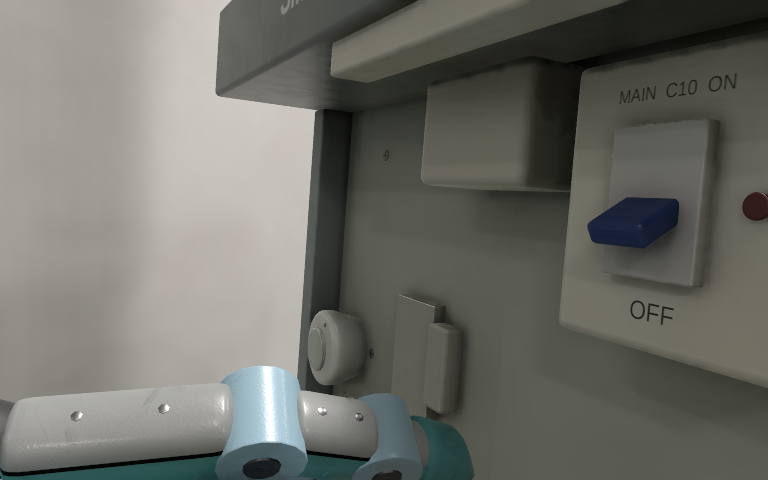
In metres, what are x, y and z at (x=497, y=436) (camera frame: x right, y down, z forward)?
(0.064, 0.110, 0.357)

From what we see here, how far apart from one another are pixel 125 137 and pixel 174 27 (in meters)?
0.272

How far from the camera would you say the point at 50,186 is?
1.349 meters

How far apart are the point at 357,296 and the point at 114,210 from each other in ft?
3.462

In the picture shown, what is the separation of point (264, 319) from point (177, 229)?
0.308 meters

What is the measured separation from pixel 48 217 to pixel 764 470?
141.8 centimetres

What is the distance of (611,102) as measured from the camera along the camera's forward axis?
0.226m

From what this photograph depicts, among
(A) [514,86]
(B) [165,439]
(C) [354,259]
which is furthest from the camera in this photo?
(C) [354,259]

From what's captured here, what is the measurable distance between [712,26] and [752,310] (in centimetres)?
12.4

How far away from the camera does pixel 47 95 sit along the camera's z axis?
133.2 cm

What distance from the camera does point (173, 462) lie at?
0.124 m

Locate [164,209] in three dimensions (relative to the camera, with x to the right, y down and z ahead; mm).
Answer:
(-503, -70, 1457)

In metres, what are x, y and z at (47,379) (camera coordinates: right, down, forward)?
(-0.729, 0.302, 1.378)

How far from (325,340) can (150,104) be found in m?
1.105

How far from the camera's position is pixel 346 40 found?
0.296 m

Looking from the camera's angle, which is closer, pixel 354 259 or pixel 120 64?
pixel 354 259

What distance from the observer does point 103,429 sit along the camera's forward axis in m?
0.122

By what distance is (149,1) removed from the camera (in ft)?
4.609

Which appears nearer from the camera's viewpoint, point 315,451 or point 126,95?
point 315,451

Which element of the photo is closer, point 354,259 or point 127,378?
point 354,259

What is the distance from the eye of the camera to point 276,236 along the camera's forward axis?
1581mm

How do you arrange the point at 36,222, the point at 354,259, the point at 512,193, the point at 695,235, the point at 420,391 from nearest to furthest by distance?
the point at 695,235
the point at 512,193
the point at 420,391
the point at 354,259
the point at 36,222

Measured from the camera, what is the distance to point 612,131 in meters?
0.225
